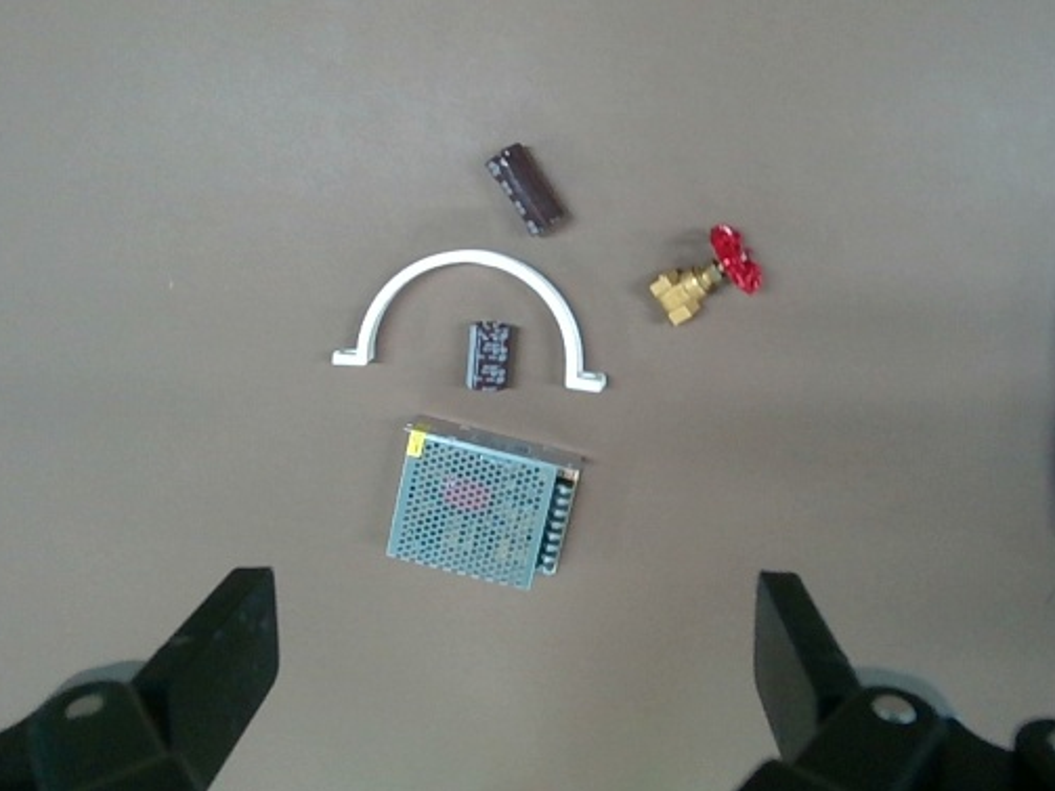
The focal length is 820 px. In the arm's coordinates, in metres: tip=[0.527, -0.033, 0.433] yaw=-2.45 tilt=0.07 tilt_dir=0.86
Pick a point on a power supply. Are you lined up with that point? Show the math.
Power supply: at (487, 504)
Going straight down, the gripper lands at: (595, 333)
Error right in the picture ≈ -0.078 m
Error up in the picture ≈ -0.120 m
Picture right, in the arm's axes = (cos(yaw), sin(yaw)) = (cos(-2.45), sin(-2.45)) = (-0.770, -0.638)
Picture up, in the arm's axes = (-sin(yaw), cos(yaw)) = (0.638, -0.770)
Move = error right × picture right + error up × picture up = -0.078 × (-0.770, -0.638) + (-0.120) × (0.638, -0.770) = (-0.017, 0.142) m
Target = tip + move = (0.527, -0.033) + (-0.017, 0.142) = (0.510, 0.109) m
Distance to move = √((-0.017)² + 0.142²) = 0.143 m
Lined up (within 0.02 m)? 0.143 ≥ 0.02, so no
